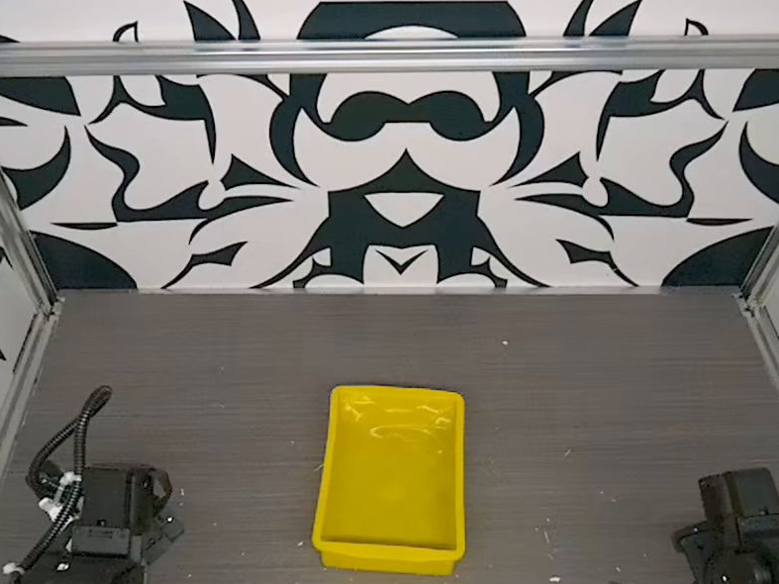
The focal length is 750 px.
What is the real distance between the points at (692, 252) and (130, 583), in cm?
101.8
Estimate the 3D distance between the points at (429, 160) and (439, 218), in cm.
10.7
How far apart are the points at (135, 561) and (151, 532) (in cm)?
11.0
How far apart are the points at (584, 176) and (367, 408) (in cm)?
47.5
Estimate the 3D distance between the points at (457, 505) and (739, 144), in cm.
66.8
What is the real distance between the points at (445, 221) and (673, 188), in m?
0.346
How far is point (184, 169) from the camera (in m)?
1.106
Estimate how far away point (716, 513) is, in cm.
69.2
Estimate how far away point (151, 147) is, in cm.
107.3
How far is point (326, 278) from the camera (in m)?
1.259
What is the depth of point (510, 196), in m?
1.144
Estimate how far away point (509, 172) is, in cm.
112.1
